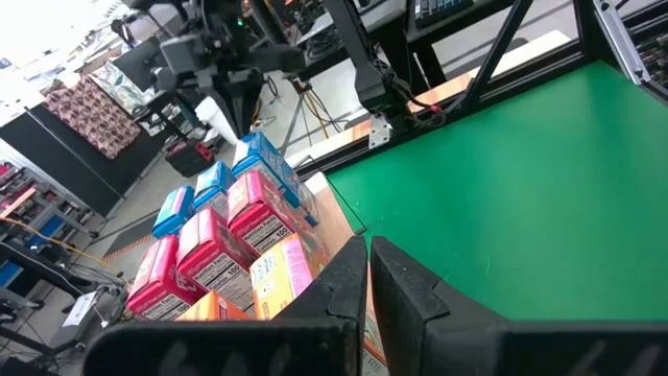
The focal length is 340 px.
What's the depth to the point at 199,126? In feet, please.
13.9ft

What depth does the camera see the point at 22,328 at? In feet, please.
11.3ft

How far from the point at 52,155 is the point at 426,256? In feet, please.
19.2ft

How far back from the lens is the point at 154,276? In feet, please.
1.0ft

If I drew a straight line from the point at 199,126 to the point at 22,328, how long would it be? In feet, please.
9.2ft

